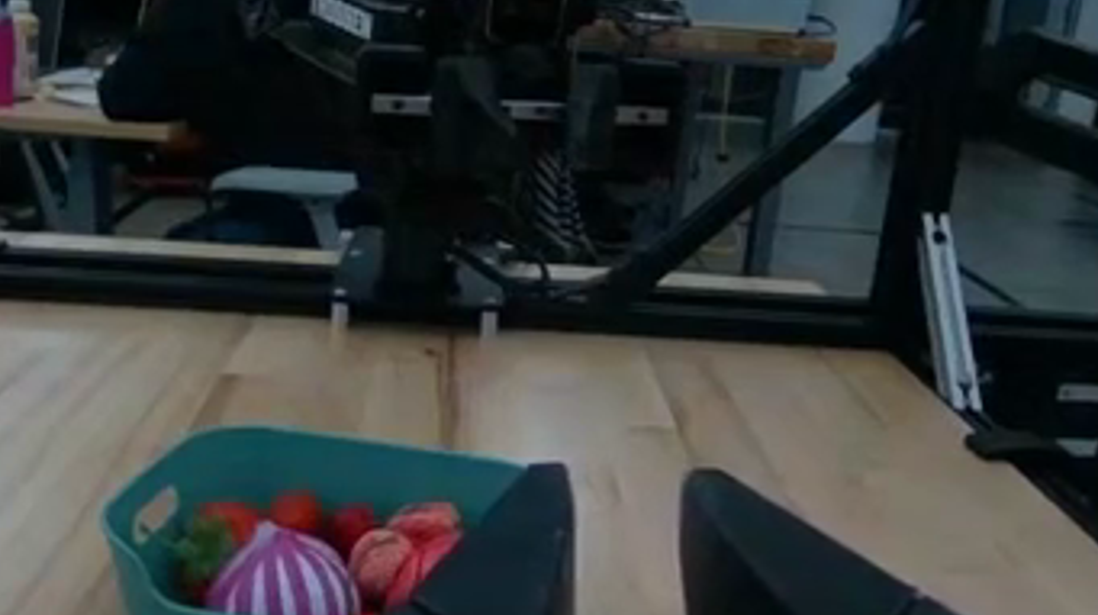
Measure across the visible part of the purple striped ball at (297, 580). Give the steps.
Actual span ≈ 4.6 cm
Edges: (231, 564), (356, 595)
Span in the image = √((356 - 231)² + (595 - 564)²) = 129 px
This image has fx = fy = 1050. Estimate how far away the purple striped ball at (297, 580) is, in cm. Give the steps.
Depth = focal length · actual span / span in the image = 1050 · 4.6 / 129 = 37.4 cm
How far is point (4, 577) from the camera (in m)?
0.423
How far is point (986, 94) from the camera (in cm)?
74.8
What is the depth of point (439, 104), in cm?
60.5
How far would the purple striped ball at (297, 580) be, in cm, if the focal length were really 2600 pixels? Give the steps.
Depth = focal length · actual span / span in the image = 2600 · 4.6 / 129 = 92.7 cm
